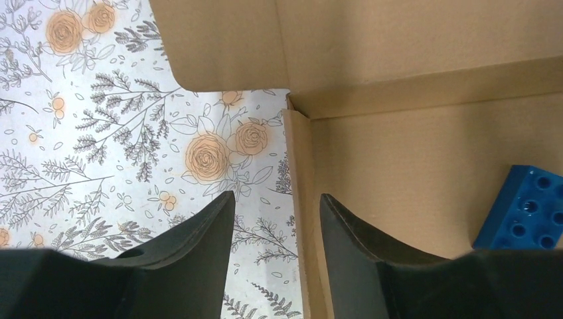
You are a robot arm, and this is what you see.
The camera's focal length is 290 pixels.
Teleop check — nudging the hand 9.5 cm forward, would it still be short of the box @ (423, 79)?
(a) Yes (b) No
b
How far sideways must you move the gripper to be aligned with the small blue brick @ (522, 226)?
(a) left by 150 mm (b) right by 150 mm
b
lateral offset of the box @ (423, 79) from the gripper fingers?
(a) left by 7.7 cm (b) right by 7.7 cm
b
